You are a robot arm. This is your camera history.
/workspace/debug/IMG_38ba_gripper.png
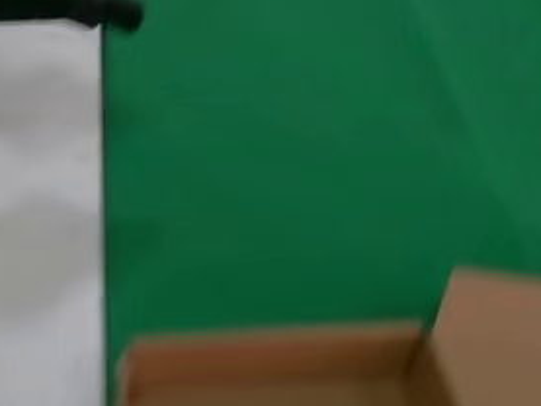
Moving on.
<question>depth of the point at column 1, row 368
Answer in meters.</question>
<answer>0.456 m.</answer>
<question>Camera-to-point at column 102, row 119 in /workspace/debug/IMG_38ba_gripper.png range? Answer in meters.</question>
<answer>0.617 m.</answer>
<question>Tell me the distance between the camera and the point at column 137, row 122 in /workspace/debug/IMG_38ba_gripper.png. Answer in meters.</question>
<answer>0.618 m.</answer>
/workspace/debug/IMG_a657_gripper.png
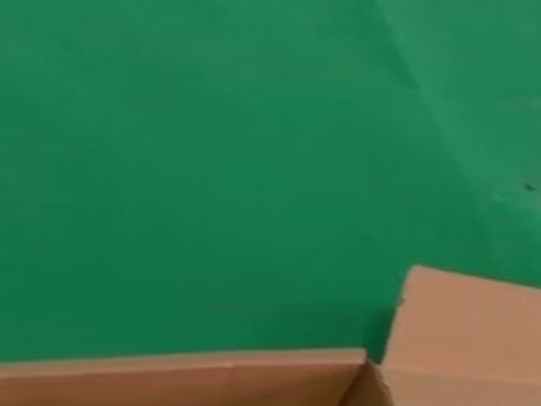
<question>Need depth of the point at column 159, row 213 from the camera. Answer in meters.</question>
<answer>0.377 m.</answer>
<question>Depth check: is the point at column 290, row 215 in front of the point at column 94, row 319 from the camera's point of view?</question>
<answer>No.</answer>
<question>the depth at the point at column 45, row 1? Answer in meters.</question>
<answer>0.460 m.</answer>
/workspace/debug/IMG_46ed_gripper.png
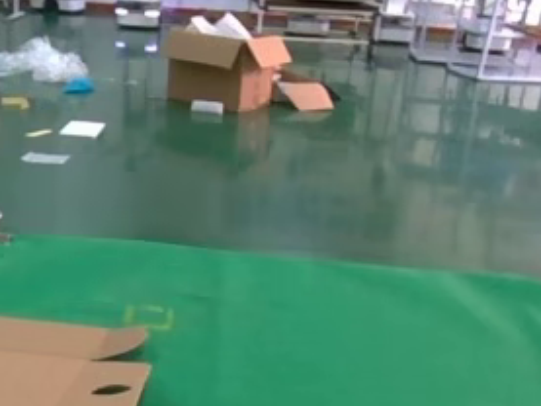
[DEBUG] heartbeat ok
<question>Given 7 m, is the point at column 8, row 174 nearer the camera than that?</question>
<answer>Yes.</answer>
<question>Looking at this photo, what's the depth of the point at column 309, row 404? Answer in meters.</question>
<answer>0.525 m.</answer>
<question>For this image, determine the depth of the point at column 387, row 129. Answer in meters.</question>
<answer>4.096 m.</answer>
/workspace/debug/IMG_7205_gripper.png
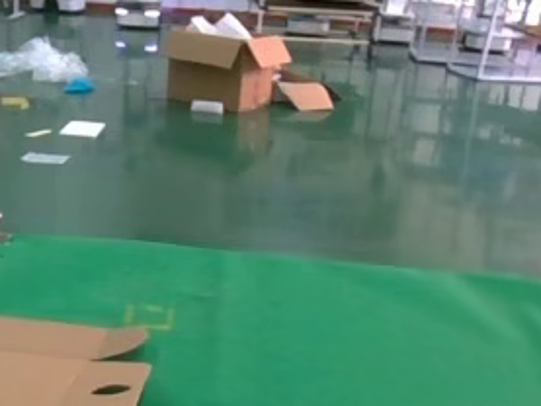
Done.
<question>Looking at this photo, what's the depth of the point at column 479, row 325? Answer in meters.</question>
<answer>0.660 m.</answer>
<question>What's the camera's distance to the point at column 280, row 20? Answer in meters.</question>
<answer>5.595 m.</answer>
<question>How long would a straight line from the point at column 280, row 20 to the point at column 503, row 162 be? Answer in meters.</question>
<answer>2.367 m.</answer>
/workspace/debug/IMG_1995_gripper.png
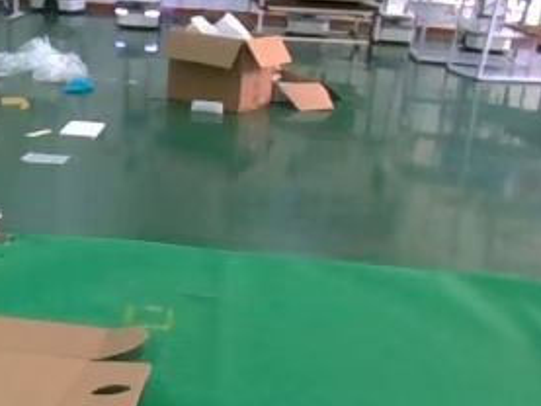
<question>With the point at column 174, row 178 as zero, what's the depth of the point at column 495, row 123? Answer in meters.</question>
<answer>1.113 m.</answer>
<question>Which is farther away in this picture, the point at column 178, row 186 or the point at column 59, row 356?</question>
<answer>The point at column 178, row 186.</answer>
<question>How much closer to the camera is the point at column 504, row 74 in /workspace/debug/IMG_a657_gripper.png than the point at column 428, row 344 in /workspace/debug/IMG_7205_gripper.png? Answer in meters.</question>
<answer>0.099 m.</answer>
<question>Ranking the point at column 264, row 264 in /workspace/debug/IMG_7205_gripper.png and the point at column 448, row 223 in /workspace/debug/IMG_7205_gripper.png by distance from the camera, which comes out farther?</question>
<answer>The point at column 448, row 223 in /workspace/debug/IMG_7205_gripper.png.</answer>
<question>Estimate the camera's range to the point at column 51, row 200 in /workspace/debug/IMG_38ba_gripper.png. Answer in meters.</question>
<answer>0.552 m.</answer>
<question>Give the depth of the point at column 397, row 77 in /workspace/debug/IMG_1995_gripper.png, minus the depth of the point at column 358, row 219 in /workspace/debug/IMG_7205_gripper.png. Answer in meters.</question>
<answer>2.113 m.</answer>
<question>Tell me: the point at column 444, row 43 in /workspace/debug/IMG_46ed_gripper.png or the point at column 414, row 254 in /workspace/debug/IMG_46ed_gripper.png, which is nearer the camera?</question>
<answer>The point at column 414, row 254 in /workspace/debug/IMG_46ed_gripper.png.</answer>
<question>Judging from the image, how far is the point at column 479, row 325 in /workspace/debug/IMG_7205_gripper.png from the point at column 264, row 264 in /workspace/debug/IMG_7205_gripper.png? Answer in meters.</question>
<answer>0.200 m.</answer>
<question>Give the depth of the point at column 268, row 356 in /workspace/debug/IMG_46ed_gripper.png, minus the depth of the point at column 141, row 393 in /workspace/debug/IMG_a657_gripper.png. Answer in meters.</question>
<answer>0.302 m.</answer>
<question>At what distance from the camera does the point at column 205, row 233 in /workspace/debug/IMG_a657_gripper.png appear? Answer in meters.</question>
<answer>0.378 m.</answer>
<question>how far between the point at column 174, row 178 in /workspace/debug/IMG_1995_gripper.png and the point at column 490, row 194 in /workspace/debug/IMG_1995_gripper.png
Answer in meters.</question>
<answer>1.337 m.</answer>
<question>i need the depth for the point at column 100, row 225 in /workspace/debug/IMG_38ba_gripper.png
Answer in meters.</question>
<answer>0.544 m.</answer>
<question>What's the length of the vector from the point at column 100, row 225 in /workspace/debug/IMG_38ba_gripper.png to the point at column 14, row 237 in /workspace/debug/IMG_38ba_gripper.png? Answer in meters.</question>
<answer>0.061 m.</answer>
